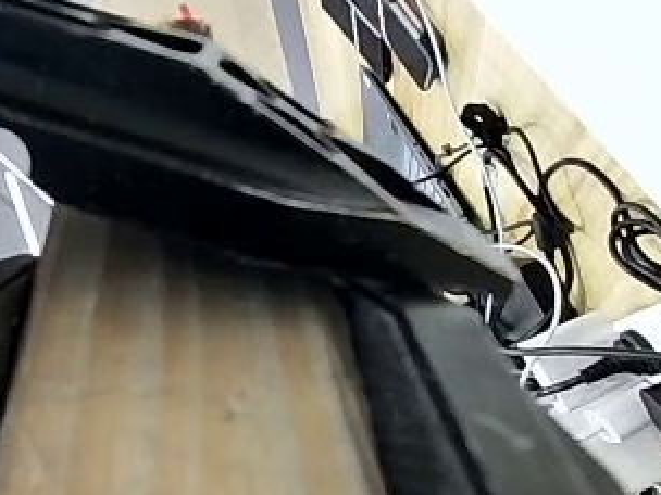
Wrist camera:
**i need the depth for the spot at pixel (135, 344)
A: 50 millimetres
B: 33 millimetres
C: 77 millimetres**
C

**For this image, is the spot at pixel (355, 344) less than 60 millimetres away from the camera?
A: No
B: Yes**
A

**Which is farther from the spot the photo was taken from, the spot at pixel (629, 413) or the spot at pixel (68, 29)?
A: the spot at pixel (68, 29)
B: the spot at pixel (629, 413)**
B

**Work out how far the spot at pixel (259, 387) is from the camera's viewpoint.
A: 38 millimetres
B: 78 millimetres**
B

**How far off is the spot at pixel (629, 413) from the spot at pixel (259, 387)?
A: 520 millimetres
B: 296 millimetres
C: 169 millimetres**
A

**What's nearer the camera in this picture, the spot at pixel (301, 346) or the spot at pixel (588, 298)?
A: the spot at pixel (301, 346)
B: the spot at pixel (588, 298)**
A

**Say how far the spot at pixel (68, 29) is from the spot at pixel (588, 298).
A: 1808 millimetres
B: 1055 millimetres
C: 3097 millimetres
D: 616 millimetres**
D

